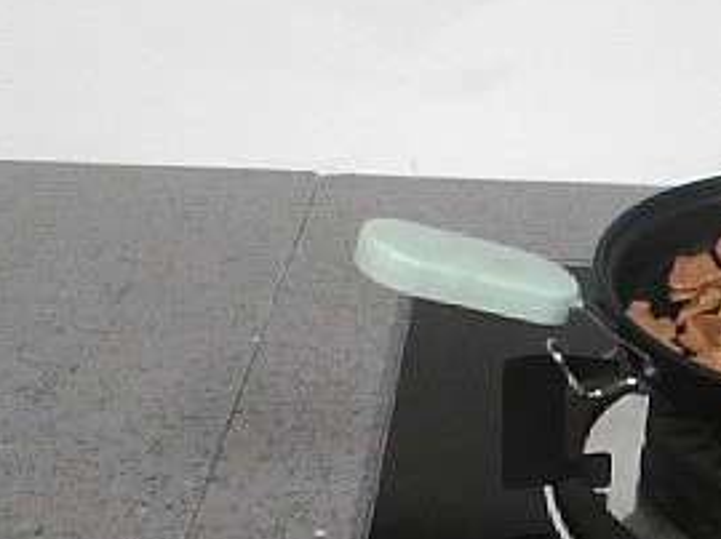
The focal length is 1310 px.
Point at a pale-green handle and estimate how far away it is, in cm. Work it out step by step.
Position in the image: (428, 262)
Edges: (355, 246), (577, 297)
Size in the image = sqrt((577 - 355)^2 + (297 - 246)^2) = 228 px
Physical size ≈ 6.2 cm
Distance = focal length * physical size / size in the image = 1310 * 6.2 / 228 = 35.6 cm
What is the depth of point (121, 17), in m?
0.638
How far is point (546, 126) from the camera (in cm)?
66.7
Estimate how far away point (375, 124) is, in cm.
66.7
